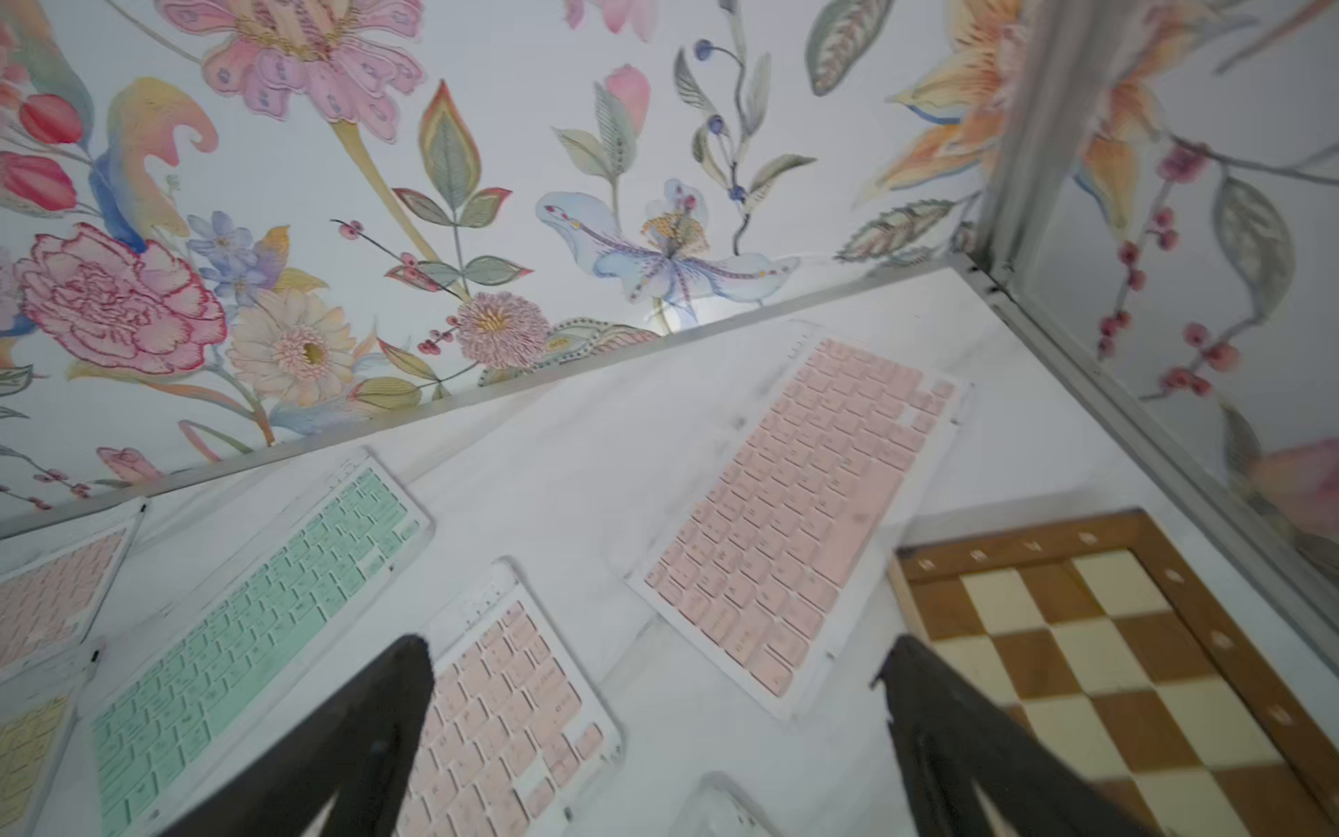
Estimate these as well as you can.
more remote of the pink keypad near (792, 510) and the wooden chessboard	the pink keypad
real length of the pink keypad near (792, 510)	23.5 cm
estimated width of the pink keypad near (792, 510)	10.0 cm
